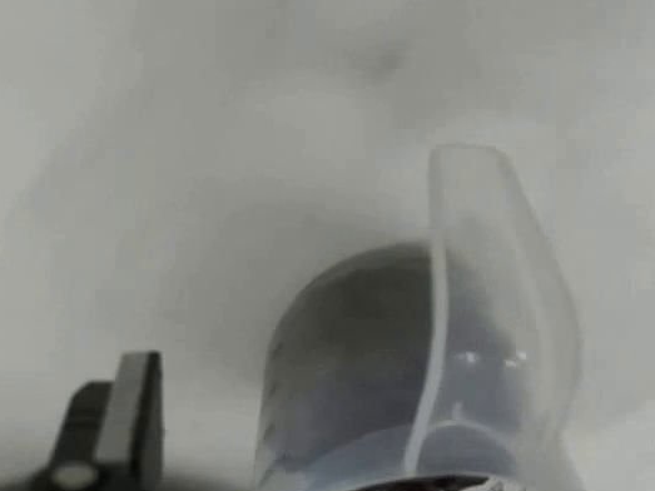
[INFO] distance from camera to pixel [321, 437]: 20.3 centimeters
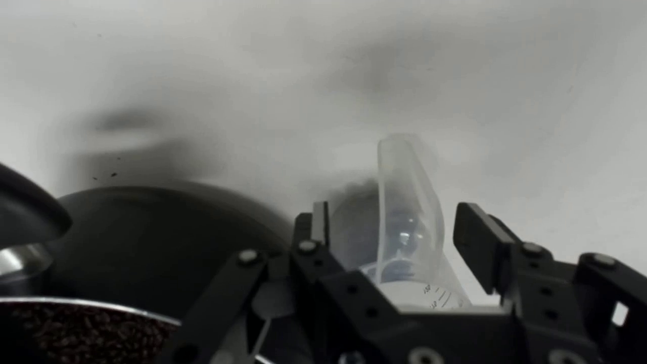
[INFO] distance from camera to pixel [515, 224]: 26.0 centimeters
